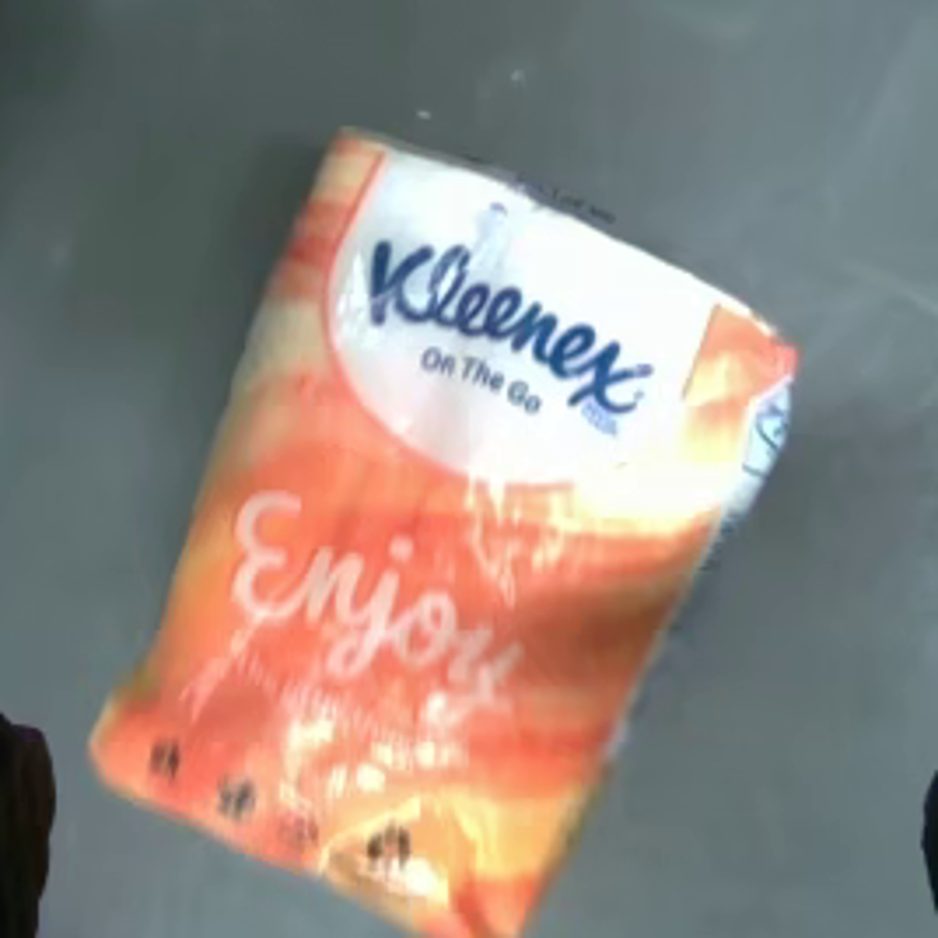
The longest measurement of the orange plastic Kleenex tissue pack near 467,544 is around 7.3 centimeters.
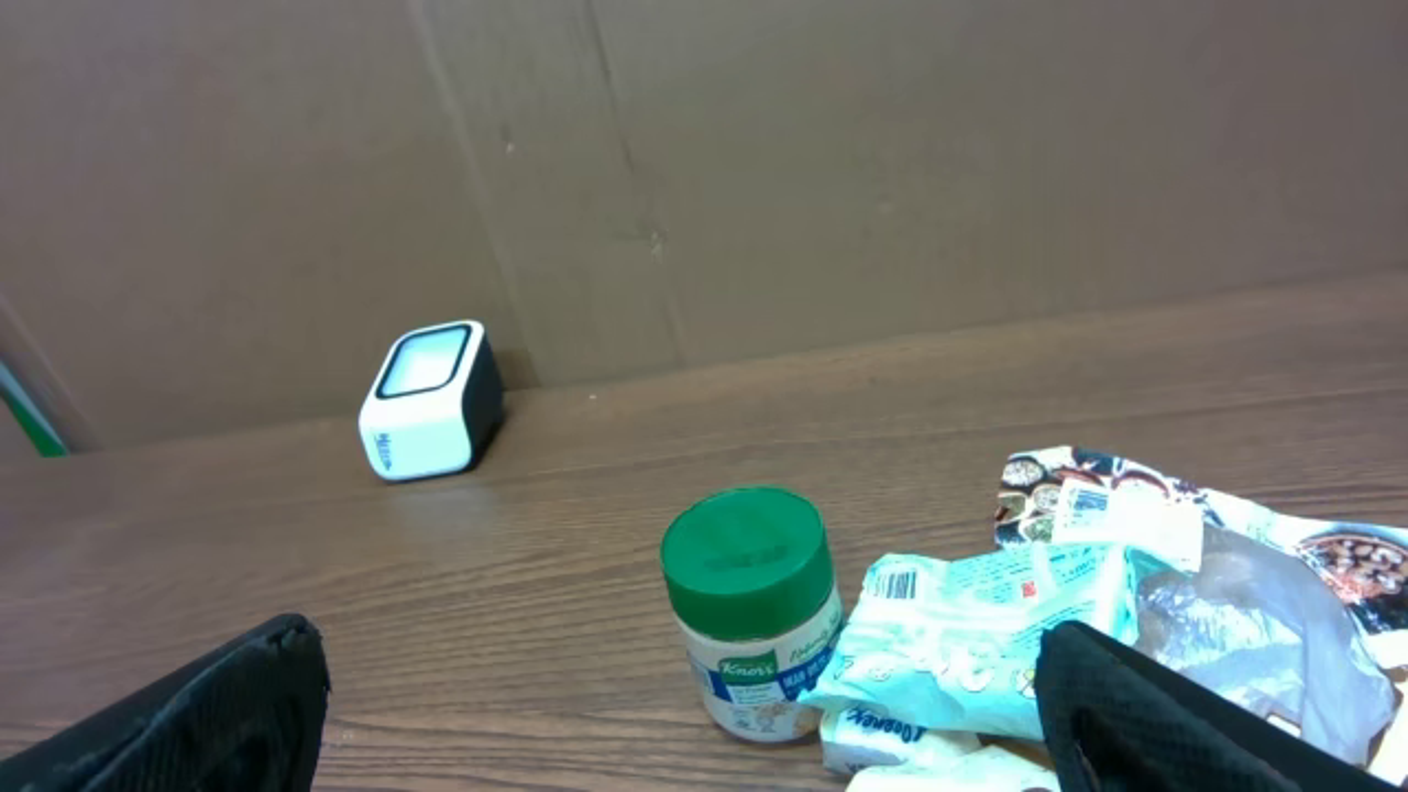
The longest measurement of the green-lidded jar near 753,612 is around 10.2 centimeters.
